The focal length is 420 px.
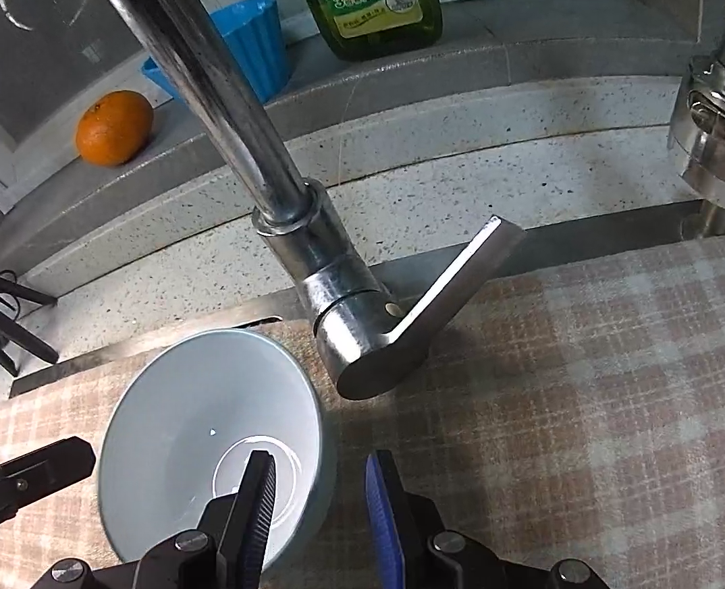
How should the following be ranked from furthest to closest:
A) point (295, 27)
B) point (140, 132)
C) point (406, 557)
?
point (295, 27) → point (140, 132) → point (406, 557)

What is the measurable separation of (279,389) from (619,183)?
10.96 inches

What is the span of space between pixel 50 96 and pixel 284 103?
0.977ft

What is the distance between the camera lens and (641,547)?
0.402 feet

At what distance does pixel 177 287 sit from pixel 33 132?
29.9 centimetres

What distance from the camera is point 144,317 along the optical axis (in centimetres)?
32.1

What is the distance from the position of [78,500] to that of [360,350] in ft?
0.714

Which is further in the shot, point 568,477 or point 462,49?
point 462,49

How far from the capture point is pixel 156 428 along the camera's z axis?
16.6 cm

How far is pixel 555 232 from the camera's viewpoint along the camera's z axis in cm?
25.1

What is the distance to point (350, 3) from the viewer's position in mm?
235

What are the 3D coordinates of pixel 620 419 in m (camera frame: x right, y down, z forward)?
(0.118, 0.051, 0.156)

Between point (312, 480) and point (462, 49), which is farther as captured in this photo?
point (462, 49)

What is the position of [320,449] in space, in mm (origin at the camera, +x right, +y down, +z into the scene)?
(-13, 49, 124)

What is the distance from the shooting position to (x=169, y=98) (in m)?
0.357

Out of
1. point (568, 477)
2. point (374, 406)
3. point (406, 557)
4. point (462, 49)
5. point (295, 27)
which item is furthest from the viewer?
point (295, 27)

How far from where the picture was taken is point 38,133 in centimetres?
35.4

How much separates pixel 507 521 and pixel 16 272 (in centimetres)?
51.3

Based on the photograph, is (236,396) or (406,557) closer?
(406,557)

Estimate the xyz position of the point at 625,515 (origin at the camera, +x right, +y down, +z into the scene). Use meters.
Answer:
(0.115, 0.087, 0.133)

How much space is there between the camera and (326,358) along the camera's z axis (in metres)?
0.176

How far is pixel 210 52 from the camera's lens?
0.109 m

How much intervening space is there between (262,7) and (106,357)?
312mm
